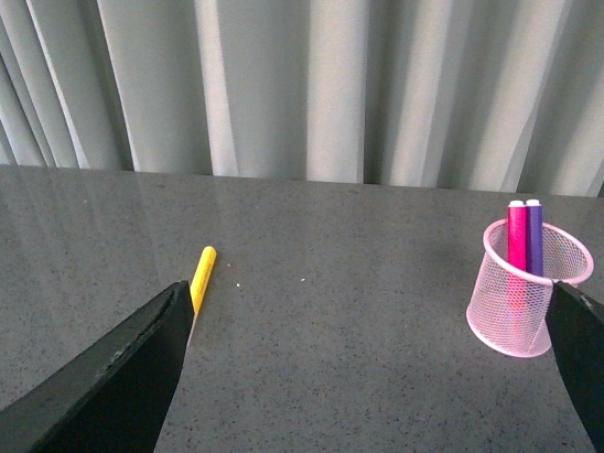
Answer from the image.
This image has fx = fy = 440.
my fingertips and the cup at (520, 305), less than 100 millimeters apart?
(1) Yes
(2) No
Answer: 2
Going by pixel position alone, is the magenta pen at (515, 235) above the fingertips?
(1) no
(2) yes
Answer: 2
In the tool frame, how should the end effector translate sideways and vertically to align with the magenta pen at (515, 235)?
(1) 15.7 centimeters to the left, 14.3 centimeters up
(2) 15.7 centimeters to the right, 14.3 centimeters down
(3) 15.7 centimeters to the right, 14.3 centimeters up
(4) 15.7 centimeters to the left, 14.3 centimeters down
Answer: 2
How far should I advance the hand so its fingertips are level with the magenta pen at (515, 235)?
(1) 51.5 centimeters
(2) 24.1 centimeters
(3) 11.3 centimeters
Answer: 2
